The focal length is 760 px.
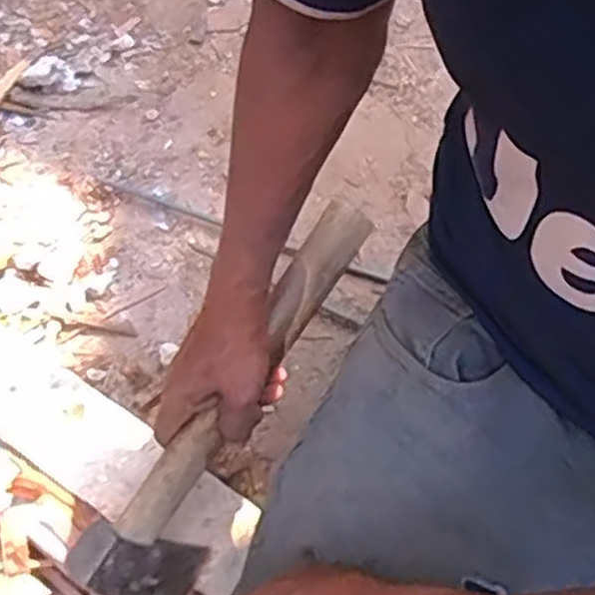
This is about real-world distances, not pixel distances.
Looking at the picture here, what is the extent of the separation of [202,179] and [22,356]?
0.858ft

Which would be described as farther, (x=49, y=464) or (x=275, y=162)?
(x=49, y=464)

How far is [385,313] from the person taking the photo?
1.646 feet

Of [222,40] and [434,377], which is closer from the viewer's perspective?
[434,377]

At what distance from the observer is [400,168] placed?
0.838m

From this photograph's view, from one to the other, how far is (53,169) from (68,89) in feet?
0.360

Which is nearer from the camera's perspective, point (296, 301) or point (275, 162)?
point (275, 162)

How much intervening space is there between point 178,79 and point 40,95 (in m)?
0.164

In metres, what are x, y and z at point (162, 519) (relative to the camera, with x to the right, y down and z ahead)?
(-0.095, 0.153, 0.564)

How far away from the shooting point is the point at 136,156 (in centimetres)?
86.0

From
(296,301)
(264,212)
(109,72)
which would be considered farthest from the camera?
(109,72)

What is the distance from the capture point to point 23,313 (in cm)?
78.6

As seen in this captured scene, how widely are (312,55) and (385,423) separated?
0.224m

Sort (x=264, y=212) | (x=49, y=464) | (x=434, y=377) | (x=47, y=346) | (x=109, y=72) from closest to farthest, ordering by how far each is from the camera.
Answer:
(x=434, y=377) < (x=264, y=212) < (x=49, y=464) < (x=47, y=346) < (x=109, y=72)

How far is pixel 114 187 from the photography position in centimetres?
84.4

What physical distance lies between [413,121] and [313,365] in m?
0.310

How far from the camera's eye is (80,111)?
885mm

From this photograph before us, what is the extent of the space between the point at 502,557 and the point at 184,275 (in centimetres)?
45.3

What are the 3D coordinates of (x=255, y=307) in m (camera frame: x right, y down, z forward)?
(-0.029, 0.005, 0.532)

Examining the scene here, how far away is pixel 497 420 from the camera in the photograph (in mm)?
444

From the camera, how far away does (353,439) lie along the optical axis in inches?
18.46

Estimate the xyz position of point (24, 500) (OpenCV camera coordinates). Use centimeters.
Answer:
(-21.8, 15.8, 63.9)

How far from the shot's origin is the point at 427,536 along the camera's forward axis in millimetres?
442
